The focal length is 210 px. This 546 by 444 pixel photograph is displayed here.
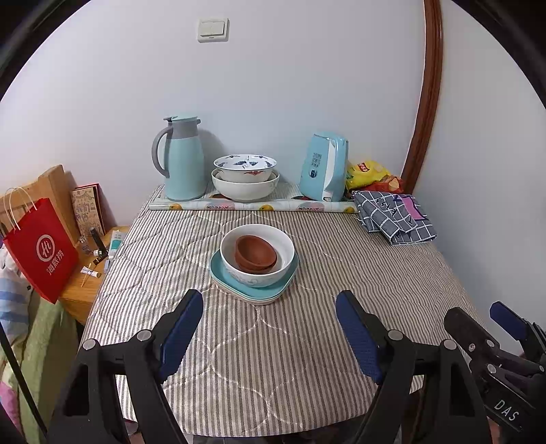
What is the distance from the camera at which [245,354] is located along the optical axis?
27.4cm

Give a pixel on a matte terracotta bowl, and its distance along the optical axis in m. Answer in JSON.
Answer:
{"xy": [256, 254], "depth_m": 0.361}

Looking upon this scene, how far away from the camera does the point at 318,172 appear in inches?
22.70

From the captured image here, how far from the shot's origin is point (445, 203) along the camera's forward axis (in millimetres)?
573

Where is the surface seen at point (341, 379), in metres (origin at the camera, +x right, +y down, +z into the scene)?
(0.106, 0.211, 0.247)

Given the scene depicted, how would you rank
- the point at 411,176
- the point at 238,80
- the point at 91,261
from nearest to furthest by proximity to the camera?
1. the point at 238,80
2. the point at 91,261
3. the point at 411,176

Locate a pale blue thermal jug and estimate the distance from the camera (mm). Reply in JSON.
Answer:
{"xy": [182, 158], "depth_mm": 502}

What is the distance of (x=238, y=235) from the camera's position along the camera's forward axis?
374mm

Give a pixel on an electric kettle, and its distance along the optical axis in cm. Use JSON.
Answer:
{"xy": [324, 167], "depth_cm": 56.3}

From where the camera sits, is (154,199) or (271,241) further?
(154,199)

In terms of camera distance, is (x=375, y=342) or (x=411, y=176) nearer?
(x=375, y=342)

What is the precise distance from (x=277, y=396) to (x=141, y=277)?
12.85 inches

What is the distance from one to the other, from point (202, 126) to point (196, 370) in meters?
0.644

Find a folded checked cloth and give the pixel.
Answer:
(392,218)

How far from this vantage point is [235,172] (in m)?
0.515

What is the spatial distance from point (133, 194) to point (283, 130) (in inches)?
23.52

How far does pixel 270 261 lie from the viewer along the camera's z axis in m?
0.351

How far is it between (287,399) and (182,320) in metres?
0.239

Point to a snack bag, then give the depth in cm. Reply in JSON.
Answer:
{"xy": [370, 174], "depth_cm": 63.9}

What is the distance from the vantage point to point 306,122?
610 mm

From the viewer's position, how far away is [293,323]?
321 mm

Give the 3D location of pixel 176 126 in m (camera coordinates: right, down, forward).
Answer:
(-0.242, -0.291, 0.454)

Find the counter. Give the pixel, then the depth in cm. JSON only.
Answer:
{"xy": [307, 341], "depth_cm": 29.8}
